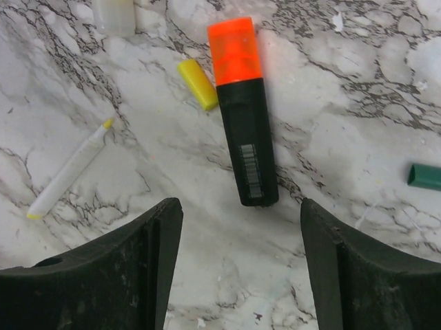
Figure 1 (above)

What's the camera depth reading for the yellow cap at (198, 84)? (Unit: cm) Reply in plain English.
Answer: From the viewpoint of this photo, the yellow cap at (198, 84) is 17.8 centimeters away.
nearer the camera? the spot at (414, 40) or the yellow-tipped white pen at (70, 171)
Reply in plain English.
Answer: Looking at the spot at (414, 40) and the yellow-tipped white pen at (70, 171), the camera sits closer to the spot at (414, 40).
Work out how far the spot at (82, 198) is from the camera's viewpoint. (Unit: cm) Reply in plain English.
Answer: The camera's distance to the spot at (82, 198) comes out to 23.8 centimeters.
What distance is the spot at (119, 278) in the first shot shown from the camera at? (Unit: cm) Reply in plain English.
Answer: The distance from the camera to the spot at (119, 278) in the first shot shown is 8.2 centimeters.
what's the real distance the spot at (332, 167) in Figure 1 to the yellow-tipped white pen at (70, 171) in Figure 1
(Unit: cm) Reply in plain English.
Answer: Between the spot at (332, 167) in Figure 1 and the yellow-tipped white pen at (70, 171) in Figure 1, the distance is 18.5 centimeters.
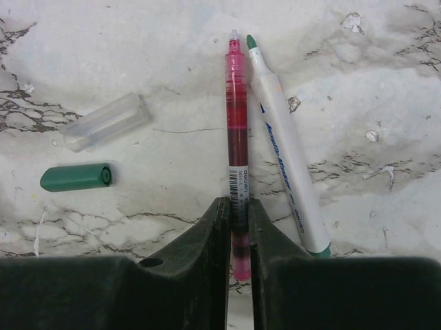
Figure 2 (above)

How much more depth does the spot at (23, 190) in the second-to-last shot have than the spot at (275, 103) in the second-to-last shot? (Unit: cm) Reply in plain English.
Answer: The front-to-back separation from the spot at (275, 103) in the second-to-last shot back to the spot at (23, 190) in the second-to-last shot is 8.4 centimeters.
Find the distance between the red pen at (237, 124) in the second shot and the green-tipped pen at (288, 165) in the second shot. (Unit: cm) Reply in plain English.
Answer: distance from the red pen at (237, 124) in the second shot to the green-tipped pen at (288, 165) in the second shot is roughly 3.0 centimeters
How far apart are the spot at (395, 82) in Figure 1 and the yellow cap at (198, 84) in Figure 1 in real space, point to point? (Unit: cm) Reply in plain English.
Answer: The spot at (395, 82) in Figure 1 and the yellow cap at (198, 84) in Figure 1 sit about 10.9 centimeters from each other.
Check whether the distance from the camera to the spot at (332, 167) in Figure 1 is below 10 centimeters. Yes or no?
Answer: No
